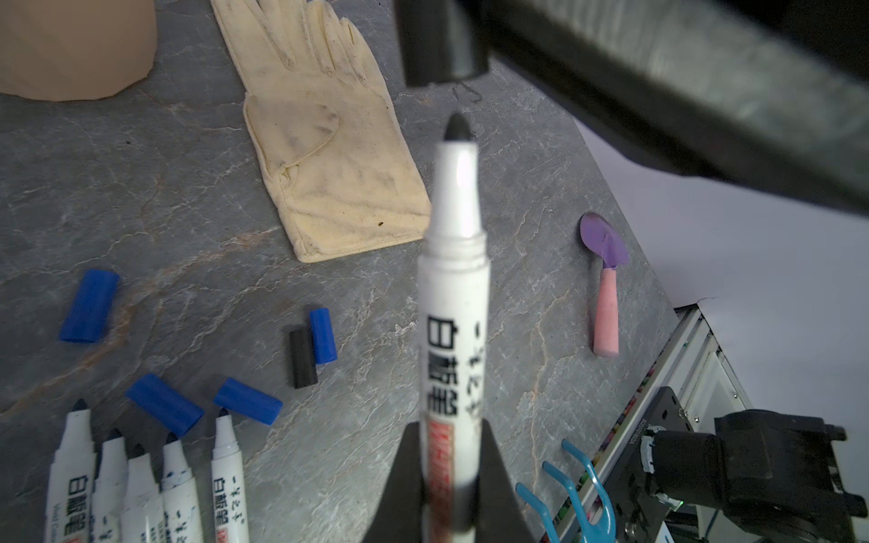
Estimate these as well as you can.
Length of the blue cap at [167, 406] (longest side)?
1: 0.02 m 2: 0.03 m
Answer: 2: 0.03 m
How far from the camera would you say the cream glove at [342, 179] is?
1: 0.26 m 2: 0.12 m
Answer: 1: 0.26 m
How far are the blue cap at [167, 406] and the cream glove at [342, 179] from each other?
1: 1.05 m 2: 0.58 m 3: 0.32 m 4: 0.18 m
Answer: 4: 0.18 m
Which has more distance from the camera: the blue cap at [167, 406] or the white pen at [454, 425]?
1: the blue cap 2: the white pen
Answer: 1: the blue cap
